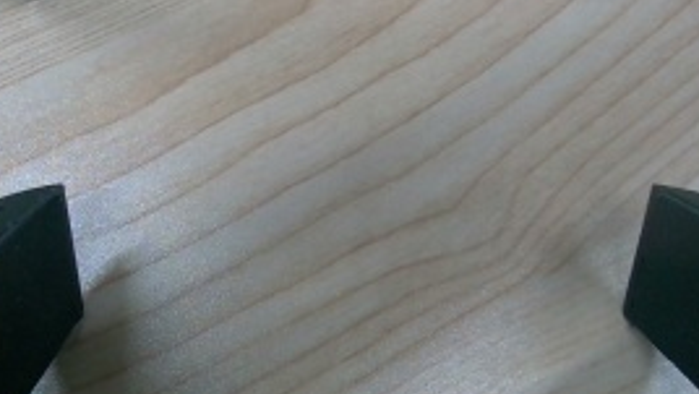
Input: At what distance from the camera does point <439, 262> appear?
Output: Estimated at 11.8 centimeters.
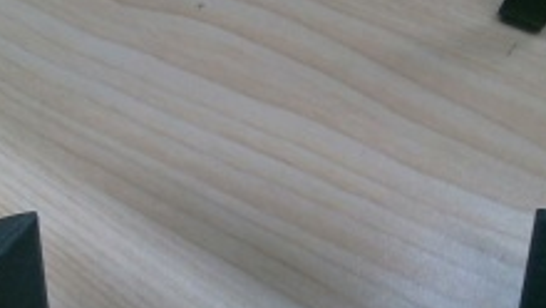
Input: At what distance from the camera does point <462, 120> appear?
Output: Estimated at 19.1 centimeters.
